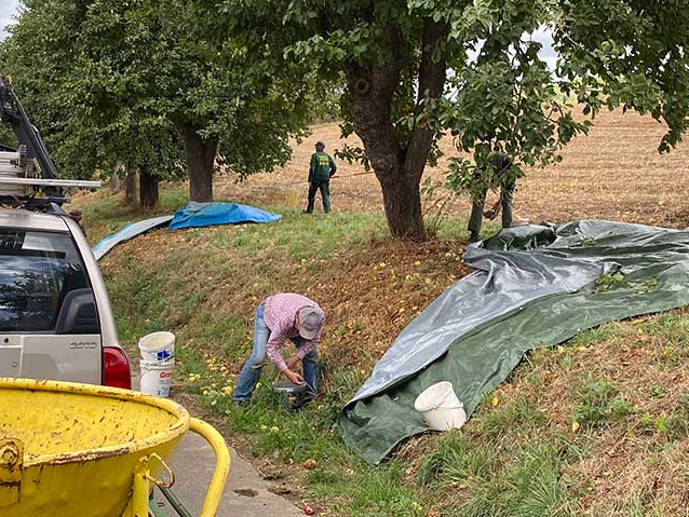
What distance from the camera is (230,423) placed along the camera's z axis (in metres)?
8.34

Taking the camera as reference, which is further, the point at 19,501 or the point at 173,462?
the point at 173,462

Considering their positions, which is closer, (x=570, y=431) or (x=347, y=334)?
(x=570, y=431)

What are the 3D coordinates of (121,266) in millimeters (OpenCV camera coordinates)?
(-4395, 149, 17411)

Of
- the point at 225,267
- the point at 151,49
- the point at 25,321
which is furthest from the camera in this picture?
the point at 151,49

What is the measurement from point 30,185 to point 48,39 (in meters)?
17.9

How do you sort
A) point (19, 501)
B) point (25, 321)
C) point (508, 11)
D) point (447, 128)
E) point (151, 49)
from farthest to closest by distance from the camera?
1. point (151, 49)
2. point (447, 128)
3. point (508, 11)
4. point (25, 321)
5. point (19, 501)

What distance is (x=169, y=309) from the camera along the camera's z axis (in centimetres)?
1367

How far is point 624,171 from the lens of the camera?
81.3 feet

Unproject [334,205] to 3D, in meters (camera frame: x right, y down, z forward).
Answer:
(-0.28, -1.32, 22.65)

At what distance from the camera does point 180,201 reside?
26.8 metres

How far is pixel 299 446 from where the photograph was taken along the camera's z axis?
7493mm

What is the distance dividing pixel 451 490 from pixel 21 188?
363 centimetres

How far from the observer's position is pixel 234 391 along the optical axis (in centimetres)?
873

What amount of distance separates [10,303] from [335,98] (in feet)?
33.5

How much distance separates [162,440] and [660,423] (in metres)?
3.99

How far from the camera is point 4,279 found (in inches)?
170

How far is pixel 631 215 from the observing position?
14.4 metres

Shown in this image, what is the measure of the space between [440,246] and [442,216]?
7.71 ft

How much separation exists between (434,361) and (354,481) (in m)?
1.18

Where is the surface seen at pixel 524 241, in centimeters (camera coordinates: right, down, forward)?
(187, -18, 964)

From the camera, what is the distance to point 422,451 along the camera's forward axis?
21.8 feet

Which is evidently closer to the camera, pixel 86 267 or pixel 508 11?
pixel 86 267
